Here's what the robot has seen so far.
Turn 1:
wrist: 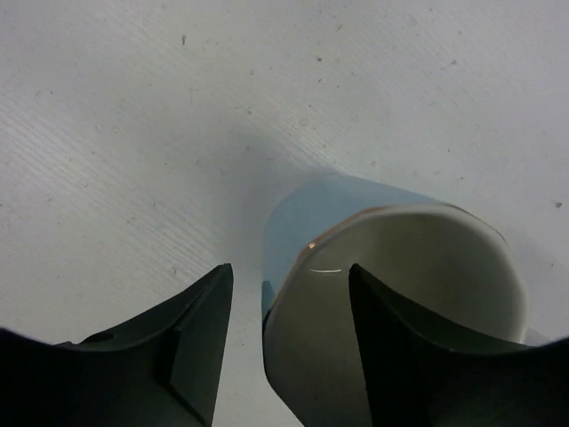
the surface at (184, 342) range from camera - 8 cm.
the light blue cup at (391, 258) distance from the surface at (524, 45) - 14 cm.
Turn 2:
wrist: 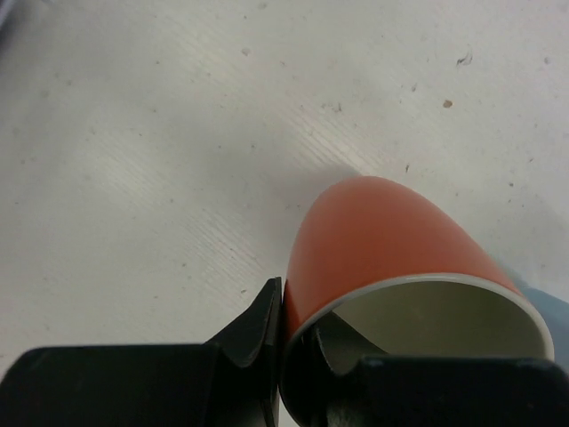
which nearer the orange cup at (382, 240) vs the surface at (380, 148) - The orange cup at (382, 240).
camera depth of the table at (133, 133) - 22 cm.
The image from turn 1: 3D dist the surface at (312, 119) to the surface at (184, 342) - 14 cm.
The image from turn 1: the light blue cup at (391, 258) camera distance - 20 cm.
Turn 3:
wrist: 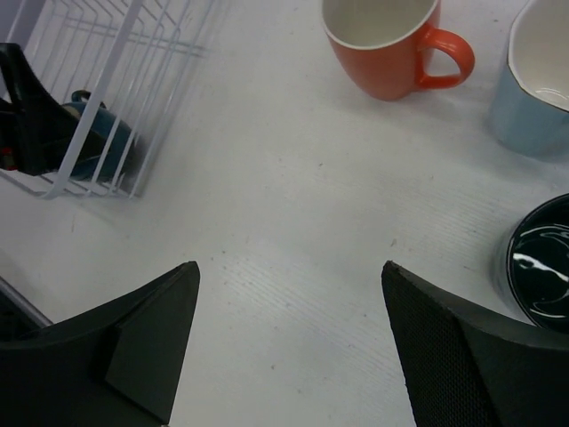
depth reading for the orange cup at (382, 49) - 23 cm.
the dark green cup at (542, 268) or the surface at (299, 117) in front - The dark green cup at (542, 268).
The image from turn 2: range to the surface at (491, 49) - 21 cm.
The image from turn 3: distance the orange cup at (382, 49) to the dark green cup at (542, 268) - 20 cm.
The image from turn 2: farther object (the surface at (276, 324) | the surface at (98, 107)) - The surface at (98, 107).
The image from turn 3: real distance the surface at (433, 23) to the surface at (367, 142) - 12 cm.
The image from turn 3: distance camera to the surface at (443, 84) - 26 cm.
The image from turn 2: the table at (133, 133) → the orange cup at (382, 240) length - 18 cm.
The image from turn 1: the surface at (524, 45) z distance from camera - 19 cm.
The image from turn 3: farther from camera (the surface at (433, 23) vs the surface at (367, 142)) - The surface at (367, 142).
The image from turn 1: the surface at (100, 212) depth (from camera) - 19 cm.
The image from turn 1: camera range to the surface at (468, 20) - 19 cm.
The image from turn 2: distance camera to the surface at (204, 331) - 8 cm.
